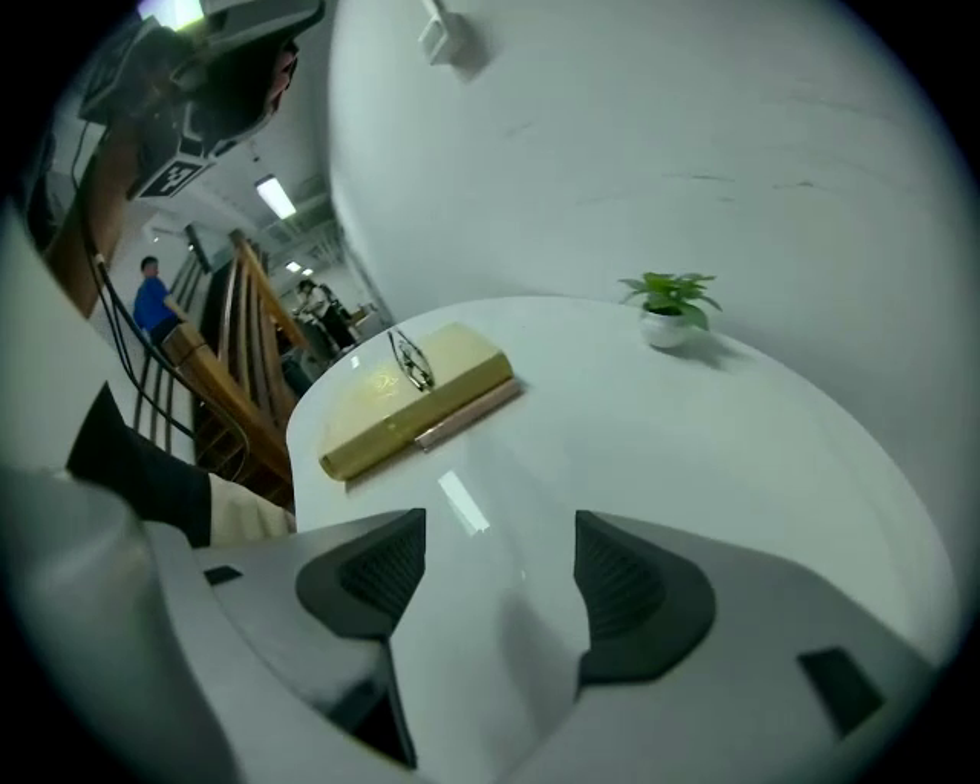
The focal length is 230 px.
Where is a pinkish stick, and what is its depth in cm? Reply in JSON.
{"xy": [463, 412], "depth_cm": 23.2}
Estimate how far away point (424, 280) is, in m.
1.04
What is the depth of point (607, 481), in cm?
14.7
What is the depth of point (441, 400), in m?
0.23
